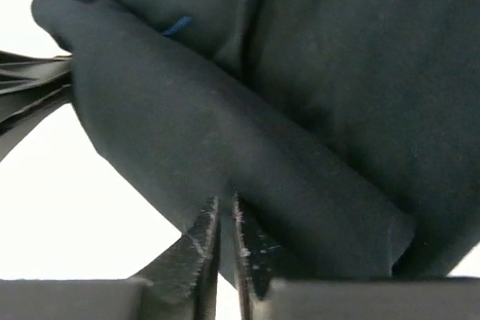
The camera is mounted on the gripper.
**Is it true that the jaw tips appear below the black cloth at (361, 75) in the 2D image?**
Yes.

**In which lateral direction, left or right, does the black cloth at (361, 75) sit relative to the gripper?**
Right!

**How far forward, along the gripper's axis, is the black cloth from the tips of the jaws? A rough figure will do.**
36 millimeters or so.

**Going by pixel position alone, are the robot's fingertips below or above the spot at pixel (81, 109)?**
The robot's fingertips appear below the spot at pixel (81, 109) in the picture.

